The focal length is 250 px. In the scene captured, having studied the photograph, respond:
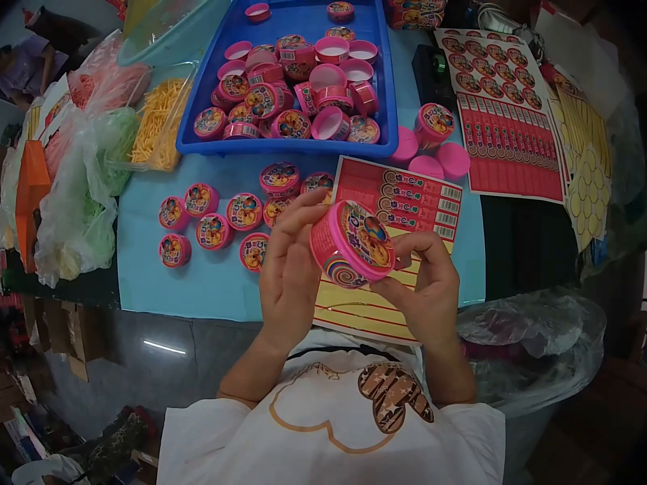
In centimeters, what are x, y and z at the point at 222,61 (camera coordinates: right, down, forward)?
(-21.1, -39.9, 39.8)

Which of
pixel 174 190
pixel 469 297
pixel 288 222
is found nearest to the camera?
pixel 288 222

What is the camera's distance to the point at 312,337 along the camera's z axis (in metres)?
0.403

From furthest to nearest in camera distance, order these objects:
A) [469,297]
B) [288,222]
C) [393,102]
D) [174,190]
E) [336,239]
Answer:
[174,190], [469,297], [393,102], [288,222], [336,239]

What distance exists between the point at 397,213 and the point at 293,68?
0.328m

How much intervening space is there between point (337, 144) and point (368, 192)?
0.090 meters

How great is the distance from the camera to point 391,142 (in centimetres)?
34.0

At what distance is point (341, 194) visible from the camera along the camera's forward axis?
1.261ft

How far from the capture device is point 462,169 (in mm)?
377

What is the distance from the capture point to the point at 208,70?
37.1 cm

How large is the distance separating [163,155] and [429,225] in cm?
52.2

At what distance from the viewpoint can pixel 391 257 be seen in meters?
0.186

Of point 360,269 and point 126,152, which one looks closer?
point 360,269

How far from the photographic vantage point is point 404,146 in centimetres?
38.4

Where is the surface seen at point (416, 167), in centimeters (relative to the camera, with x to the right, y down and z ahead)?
(15.6, -12.5, 37.8)

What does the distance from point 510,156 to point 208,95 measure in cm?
61.3

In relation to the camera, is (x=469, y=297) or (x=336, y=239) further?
(x=469, y=297)

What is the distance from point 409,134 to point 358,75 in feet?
0.535

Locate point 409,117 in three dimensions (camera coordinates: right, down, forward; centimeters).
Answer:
(16.8, -23.9, 41.2)

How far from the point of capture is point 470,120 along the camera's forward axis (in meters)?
0.381

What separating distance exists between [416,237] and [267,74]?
366 millimetres

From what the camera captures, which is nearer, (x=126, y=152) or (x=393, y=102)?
(x=393, y=102)

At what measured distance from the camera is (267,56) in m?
0.379
